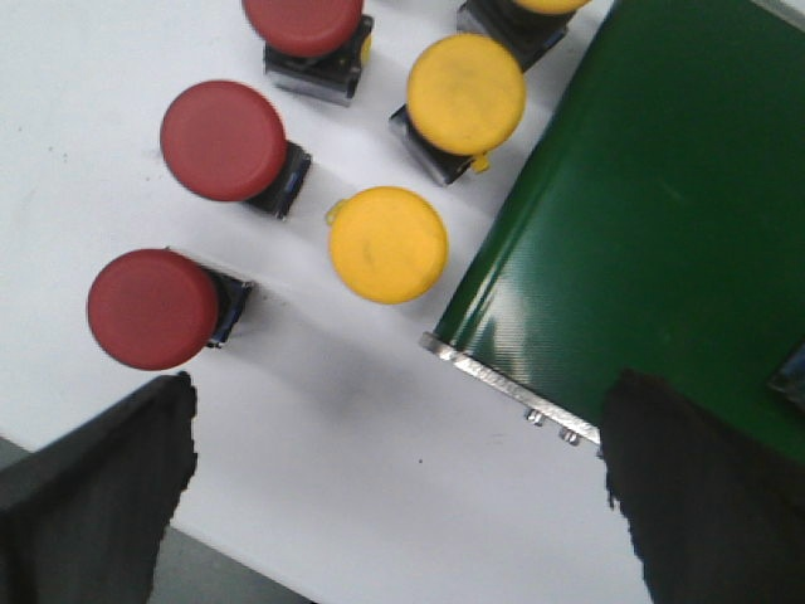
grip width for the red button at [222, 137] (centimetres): 4
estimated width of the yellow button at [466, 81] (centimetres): 4
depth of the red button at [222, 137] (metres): 0.19
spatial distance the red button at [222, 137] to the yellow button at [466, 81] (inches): 3
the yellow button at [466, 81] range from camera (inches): 8
